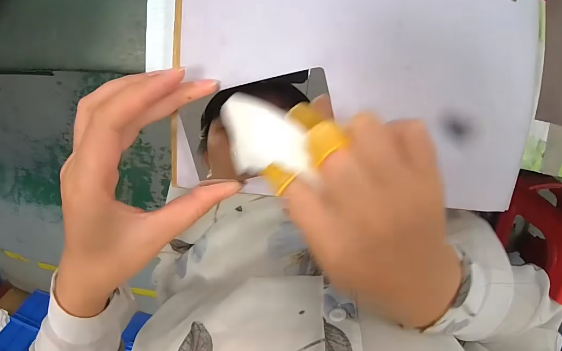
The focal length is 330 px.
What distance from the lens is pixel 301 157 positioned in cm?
15.9

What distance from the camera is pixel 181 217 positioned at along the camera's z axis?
180 millimetres

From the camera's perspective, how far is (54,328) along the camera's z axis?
18.7cm

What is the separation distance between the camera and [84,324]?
0.191m

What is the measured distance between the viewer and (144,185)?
0.267 m

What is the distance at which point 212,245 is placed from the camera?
33.1 cm

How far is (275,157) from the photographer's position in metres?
0.164

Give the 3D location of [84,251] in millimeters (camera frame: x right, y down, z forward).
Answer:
(-109, 44, 159)

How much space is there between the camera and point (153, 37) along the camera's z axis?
0.178 metres

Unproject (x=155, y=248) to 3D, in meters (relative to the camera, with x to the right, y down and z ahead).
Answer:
(-0.072, 0.043, 0.179)

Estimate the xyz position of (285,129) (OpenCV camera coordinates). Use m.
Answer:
(0.003, -0.023, 0.165)

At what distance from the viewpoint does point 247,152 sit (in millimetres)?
171
